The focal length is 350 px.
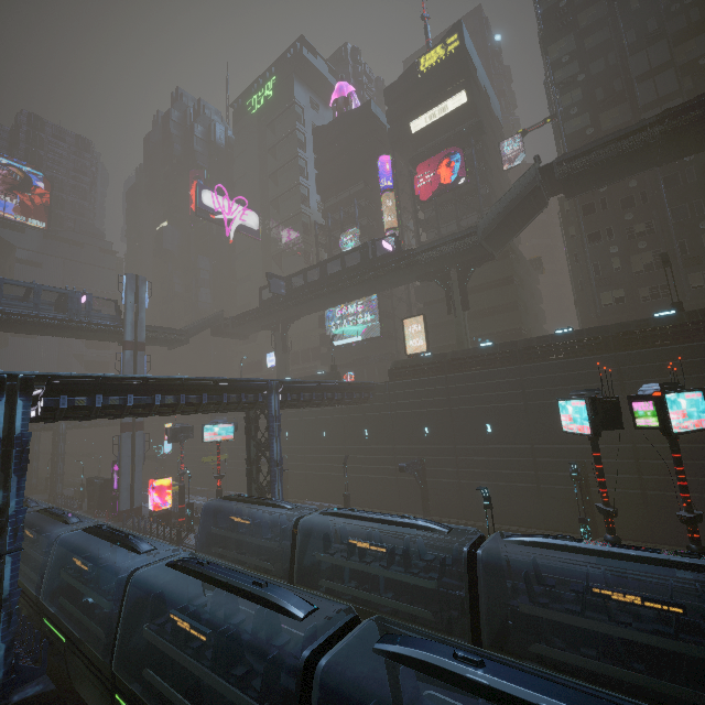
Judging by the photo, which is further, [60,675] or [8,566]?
[60,675]

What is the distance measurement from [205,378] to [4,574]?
11.0 m

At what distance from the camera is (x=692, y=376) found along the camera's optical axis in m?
21.2

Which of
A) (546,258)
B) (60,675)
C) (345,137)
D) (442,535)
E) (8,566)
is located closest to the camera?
(8,566)

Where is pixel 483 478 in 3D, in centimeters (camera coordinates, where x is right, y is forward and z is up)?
(1042, 2812, -1006)

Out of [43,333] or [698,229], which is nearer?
[698,229]

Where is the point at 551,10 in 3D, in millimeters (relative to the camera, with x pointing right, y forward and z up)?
(21011, 37250, 36144)

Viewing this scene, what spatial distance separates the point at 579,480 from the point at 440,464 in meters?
11.7

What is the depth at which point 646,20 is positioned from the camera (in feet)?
105

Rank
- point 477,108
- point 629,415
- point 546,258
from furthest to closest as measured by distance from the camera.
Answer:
point 546,258 → point 477,108 → point 629,415

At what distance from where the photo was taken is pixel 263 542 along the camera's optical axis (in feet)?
57.3

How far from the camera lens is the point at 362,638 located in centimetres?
770

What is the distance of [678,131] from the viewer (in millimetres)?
23656

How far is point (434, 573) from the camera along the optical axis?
41.5ft

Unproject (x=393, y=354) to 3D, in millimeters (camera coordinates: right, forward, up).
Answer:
(5823, 49688, -233)

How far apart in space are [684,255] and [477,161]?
2383cm

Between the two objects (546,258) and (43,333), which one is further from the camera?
(546,258)

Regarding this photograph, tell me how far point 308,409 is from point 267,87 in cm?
7475

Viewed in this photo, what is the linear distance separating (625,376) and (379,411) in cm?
1953

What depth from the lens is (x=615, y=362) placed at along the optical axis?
77.4 feet

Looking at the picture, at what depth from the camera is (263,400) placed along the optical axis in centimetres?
2477

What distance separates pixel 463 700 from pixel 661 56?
160ft

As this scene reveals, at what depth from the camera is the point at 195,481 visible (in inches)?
2127
